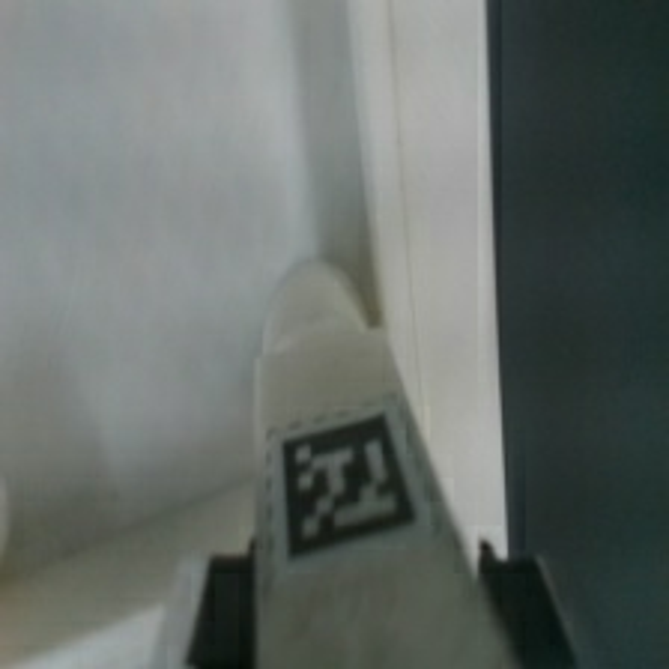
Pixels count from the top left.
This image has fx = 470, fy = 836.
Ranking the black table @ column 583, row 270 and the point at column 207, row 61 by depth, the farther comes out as the black table @ column 583, row 270.
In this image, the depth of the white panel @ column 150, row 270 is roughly 0.14 m.
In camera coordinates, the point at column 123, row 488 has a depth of 0.15 m.
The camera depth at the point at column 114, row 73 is 0.12 m.
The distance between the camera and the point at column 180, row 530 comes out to 0.14 m.
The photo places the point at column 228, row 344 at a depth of 0.14 m.
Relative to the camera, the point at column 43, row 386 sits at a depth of 0.14 m.
